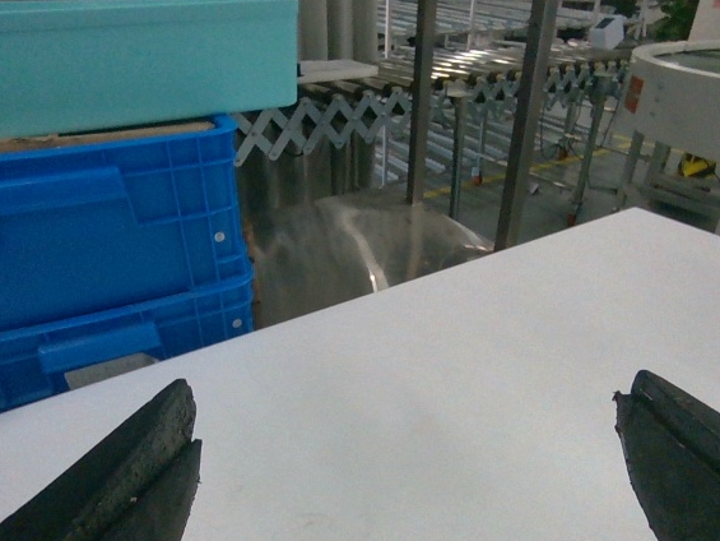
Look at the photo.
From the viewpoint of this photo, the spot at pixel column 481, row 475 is 40 cm away.
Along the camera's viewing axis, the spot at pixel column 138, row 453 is 8 cm out.
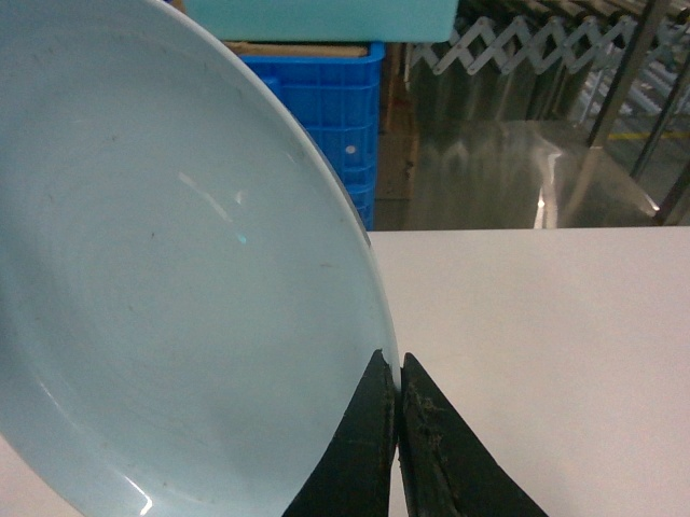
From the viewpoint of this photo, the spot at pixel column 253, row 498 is 15 cm away.
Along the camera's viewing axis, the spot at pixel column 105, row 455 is 17 cm out.
